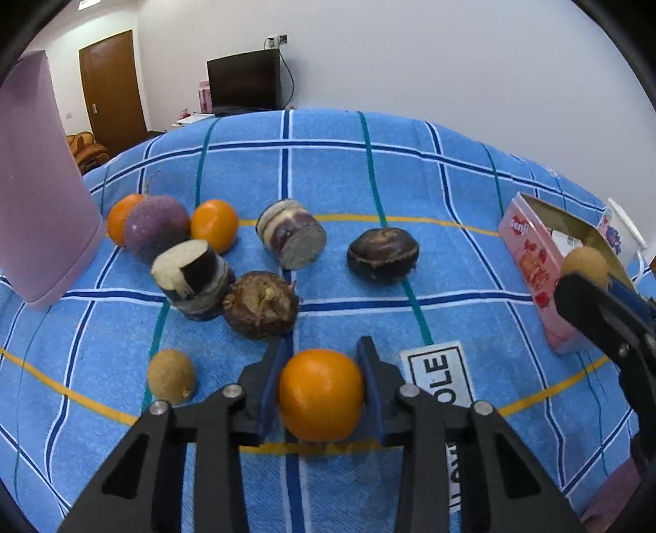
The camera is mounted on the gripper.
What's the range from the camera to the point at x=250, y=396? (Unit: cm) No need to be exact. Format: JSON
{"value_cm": 8}
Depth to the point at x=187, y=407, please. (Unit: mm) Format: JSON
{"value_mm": 70}
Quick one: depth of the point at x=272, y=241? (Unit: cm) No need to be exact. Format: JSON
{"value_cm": 15}
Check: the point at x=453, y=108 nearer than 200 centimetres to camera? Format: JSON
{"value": true}
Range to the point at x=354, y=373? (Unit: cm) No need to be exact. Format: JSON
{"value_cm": 10}
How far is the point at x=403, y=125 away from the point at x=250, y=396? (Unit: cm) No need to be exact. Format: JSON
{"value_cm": 27}
